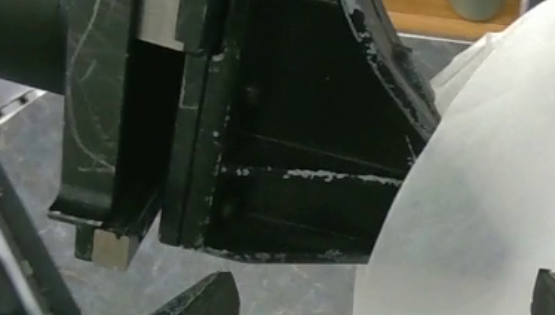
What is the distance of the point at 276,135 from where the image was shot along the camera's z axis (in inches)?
5.82

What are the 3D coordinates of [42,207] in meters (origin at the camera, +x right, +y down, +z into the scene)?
(-0.227, 0.051, 0.678)

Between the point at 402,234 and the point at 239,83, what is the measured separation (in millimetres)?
55

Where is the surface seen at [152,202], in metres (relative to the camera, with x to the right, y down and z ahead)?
(-0.026, 0.010, 0.141)

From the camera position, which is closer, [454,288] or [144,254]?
[454,288]

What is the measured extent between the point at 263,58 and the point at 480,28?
565 mm

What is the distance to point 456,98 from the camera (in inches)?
5.50

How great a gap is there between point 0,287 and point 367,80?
1.883ft

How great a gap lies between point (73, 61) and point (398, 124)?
0.221ft

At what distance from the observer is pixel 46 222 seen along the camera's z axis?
66.7 centimetres

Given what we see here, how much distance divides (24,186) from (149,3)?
0.626 metres

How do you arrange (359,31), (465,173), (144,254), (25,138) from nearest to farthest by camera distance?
(359,31), (465,173), (144,254), (25,138)

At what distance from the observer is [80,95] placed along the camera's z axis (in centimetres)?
12.1

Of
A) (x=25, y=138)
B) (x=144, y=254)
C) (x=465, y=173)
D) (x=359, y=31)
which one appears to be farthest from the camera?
(x=25, y=138)

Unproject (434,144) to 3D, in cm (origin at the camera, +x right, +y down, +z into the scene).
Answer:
(3.6, -0.3, 14.4)

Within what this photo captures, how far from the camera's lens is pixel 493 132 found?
0.143 m

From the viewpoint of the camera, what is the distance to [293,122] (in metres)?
0.146

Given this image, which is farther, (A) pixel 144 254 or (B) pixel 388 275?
(A) pixel 144 254

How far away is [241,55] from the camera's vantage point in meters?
0.128

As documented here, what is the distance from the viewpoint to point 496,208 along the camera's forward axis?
5.94 inches

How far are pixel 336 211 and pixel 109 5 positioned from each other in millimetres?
70

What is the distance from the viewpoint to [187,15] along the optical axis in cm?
11.4

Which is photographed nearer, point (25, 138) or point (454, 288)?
point (454, 288)
